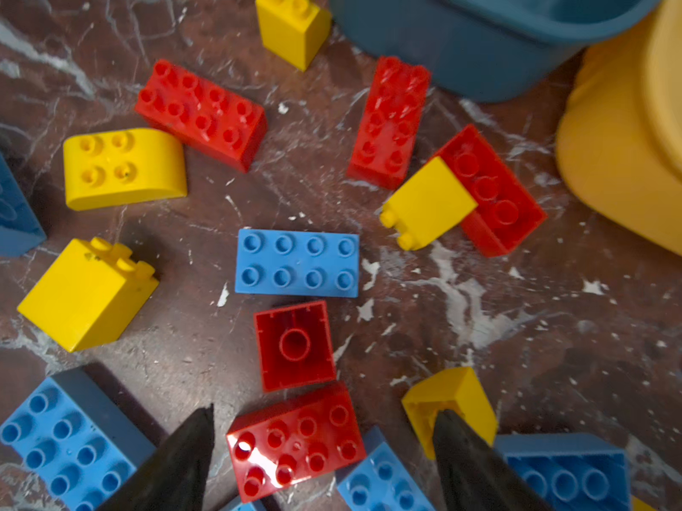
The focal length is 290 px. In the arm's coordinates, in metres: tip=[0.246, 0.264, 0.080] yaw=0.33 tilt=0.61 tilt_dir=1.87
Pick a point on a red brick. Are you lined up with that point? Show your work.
Red brick: pixel (296, 440)
Where the gripper would land if lowered straight down: (314, 393)
Offset right in the image ≈ -0.008 m
Offset up in the image ≈ -0.028 m
Image right, in the arm's axes = (cos(yaw), sin(yaw)) = (cos(0.33), sin(0.33)) = (0.946, 0.324)
Image up, in the arm's axes = (-sin(yaw), cos(yaw)) = (-0.324, 0.946)
Move = offset right × image right + offset up × image up = -0.008 × (0.946, 0.324) + (-0.028) × (-0.324, 0.946) = (0.002, -0.029) m
New position = tip + move = (0.246, 0.264) + (0.002, -0.029) = (0.248, 0.235) m
Length of the move = √(0.002² + (-0.029)²) = 0.029 m
Lined up (within 0.02 m)? 0.029 ≥ 0.02, so no
